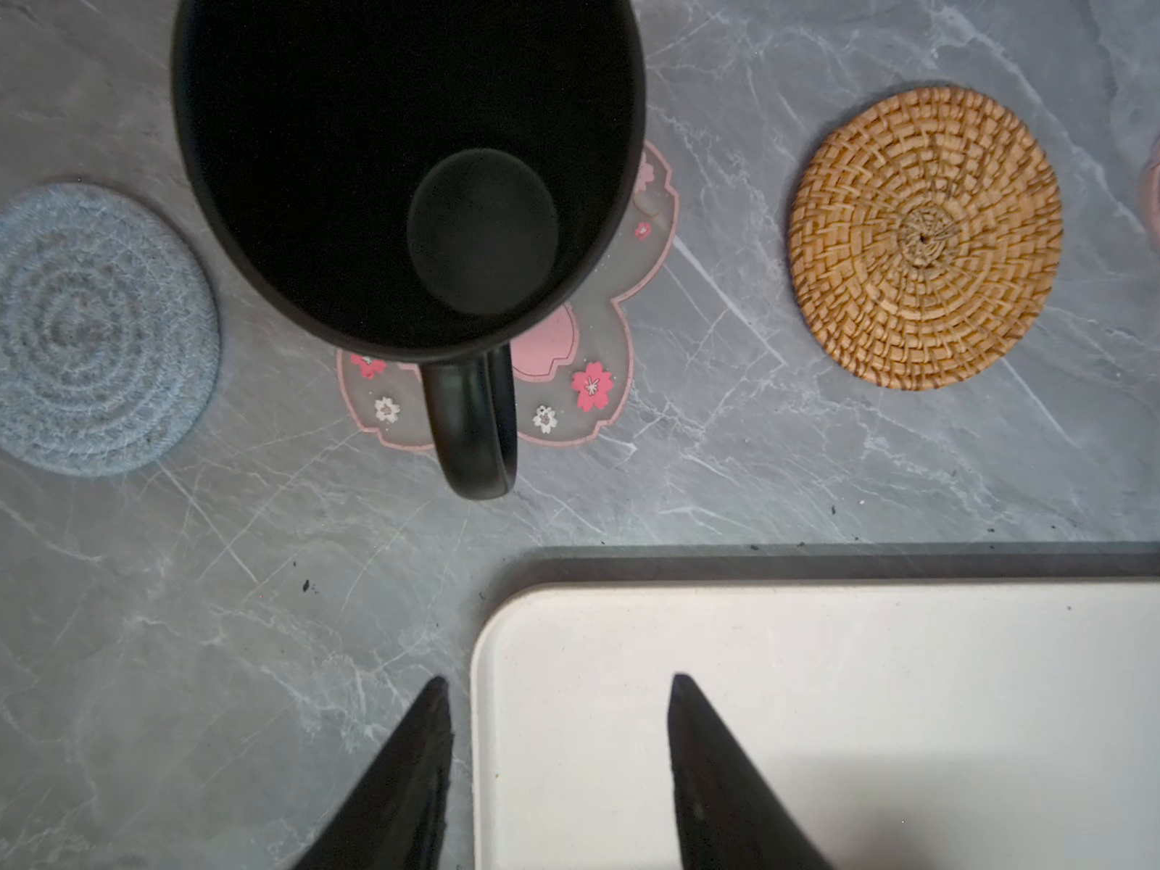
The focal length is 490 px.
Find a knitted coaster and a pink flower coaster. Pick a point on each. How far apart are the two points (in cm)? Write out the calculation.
Knitted coaster: pixel (927, 204), depth ≈ 18.9 cm
Pink flower coaster: pixel (574, 357), depth ≈ 19.8 cm
Difference across the image ≈ 14.8 cm
Depth difference = 19.8 - 18.9 = 0.9 cm
Distance = sqrt(difference across the image^2 + depth difference^2) = sqrt(14.8^2 + 0.9^2) = 14.8 cm
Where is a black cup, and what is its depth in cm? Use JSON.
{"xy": [410, 143], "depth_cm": 16.4}
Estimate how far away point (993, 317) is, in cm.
19.2
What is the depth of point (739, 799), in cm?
6.4
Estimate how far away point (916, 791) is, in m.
0.217
